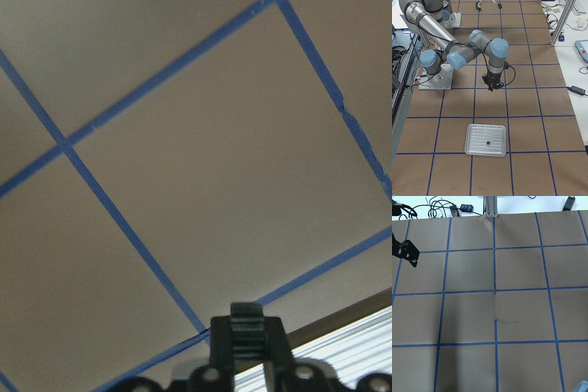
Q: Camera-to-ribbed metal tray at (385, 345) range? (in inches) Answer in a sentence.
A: The estimated depth of the ribbed metal tray at (385, 345) from the camera is 15.9 in.
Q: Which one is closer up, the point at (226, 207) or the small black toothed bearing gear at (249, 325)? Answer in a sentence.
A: Looking at the point at (226, 207) and the small black toothed bearing gear at (249, 325), what sits nearer the lens is the small black toothed bearing gear at (249, 325).
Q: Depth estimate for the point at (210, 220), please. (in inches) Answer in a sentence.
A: The distance from the camera to the point at (210, 220) is 15.6 in.
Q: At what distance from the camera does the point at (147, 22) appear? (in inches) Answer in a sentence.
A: Measured from the camera, the point at (147, 22) is 14.1 in away.
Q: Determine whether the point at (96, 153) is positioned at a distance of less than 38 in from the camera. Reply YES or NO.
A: YES
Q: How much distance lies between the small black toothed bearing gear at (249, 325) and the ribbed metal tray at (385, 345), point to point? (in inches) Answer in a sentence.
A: The actual distance between the small black toothed bearing gear at (249, 325) and the ribbed metal tray at (385, 345) is close to 13.0 in.
